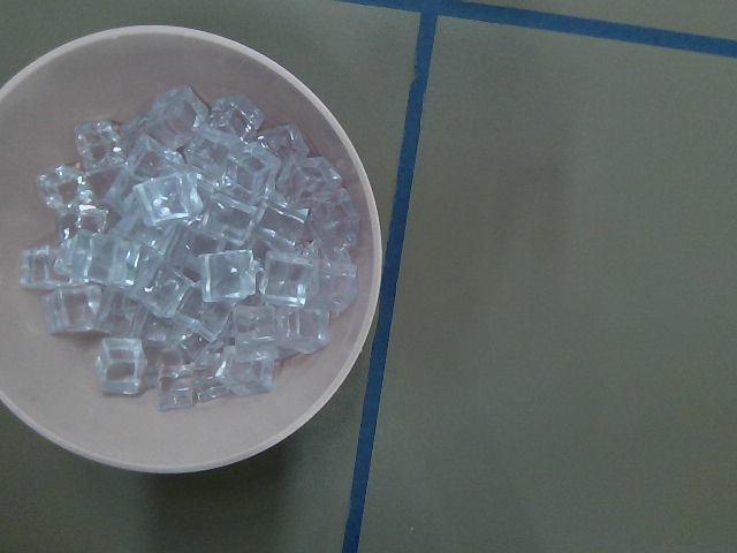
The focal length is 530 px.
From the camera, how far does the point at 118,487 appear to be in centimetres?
34.8

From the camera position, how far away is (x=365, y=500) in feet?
1.14

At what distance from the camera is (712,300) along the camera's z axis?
13.08 inches

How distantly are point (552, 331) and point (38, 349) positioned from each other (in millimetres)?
294

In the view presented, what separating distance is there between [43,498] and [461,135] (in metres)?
0.36

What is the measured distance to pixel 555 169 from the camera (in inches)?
12.89

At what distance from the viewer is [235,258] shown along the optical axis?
0.908 ft

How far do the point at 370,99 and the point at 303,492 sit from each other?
0.25m

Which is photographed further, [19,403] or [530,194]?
[530,194]

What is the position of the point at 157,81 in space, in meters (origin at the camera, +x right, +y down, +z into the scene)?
(-0.109, -0.099, 0.273)

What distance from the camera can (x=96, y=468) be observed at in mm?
348

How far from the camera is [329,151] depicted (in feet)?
0.86

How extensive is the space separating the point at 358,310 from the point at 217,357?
88 millimetres

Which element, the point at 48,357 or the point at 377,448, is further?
the point at 377,448

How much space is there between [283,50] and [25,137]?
15.0cm

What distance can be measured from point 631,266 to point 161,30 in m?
0.29

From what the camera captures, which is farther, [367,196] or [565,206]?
[565,206]

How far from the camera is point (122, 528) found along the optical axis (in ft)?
1.15

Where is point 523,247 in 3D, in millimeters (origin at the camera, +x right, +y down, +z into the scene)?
(96, -17, 332)

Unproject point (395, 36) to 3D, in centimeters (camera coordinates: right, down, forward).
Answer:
(1.6, -14.5, 32.3)

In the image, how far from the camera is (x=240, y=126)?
0.918 ft

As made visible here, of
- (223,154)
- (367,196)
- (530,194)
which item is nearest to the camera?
(367,196)

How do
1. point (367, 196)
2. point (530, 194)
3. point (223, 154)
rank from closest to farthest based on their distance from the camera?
point (367, 196), point (223, 154), point (530, 194)
